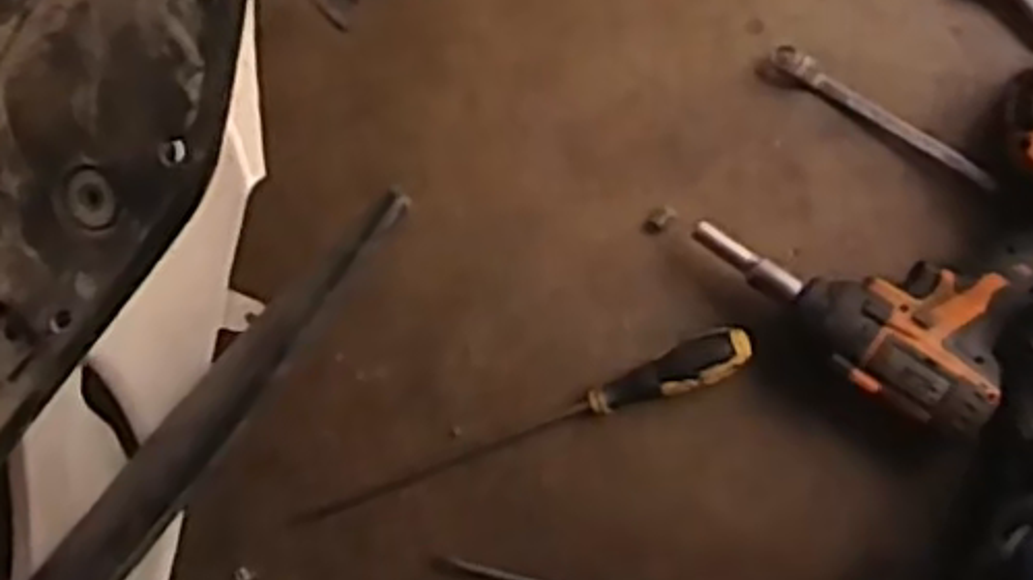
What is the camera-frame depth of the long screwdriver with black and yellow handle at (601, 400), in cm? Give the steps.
Edges: (295, 517), (753, 345)
Actual size across the view ≈ 33.1 cm
Size in pixels = √((753 - 295)² + (517 - 345)²) = 489 px
Focal length ≈ 1150 px
Depth = focal length · actual size / size in pixels = 1150 · 33.1 / 489 = 77.8 cm
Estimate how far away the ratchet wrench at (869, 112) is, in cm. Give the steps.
Edges: (765, 57), (996, 181)
Actual size across the view ≈ 16.6 cm
Size in pixels = √((996 - 765)² + (181 - 57)²) = 262 px
Depth = focal length · actual size / size in pixels = 1150 · 16.6 / 262 = 72.9 cm
